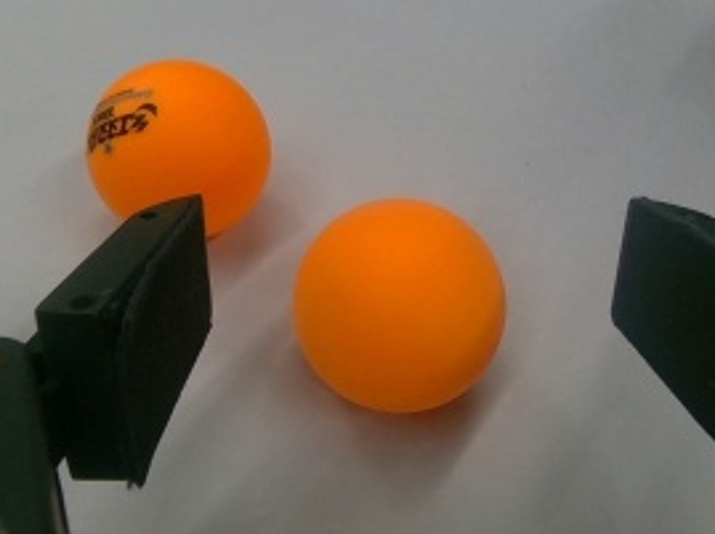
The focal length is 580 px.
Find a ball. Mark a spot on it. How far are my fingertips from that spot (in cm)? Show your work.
Where the fingertips would meet: pixel (405, 236), depth: about 11.2 cm
Ball: pixel (397, 282), depth: about 9.5 cm
Ahead = object depth - fingertip depth = 9.5 - 11.2 = -1.7 cm
Right of the fingertips: about -0.3 cm
Down from the fingertips: about 0.7 cm
Distance = sqrt(ahead^2 + right^2 + down^2) = sqrt((-1.7)^2 + (-0.3)^2 + 0.7^2) = 1.9 cm
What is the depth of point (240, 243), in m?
0.141
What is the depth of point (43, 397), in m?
0.064
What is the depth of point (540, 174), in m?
0.164
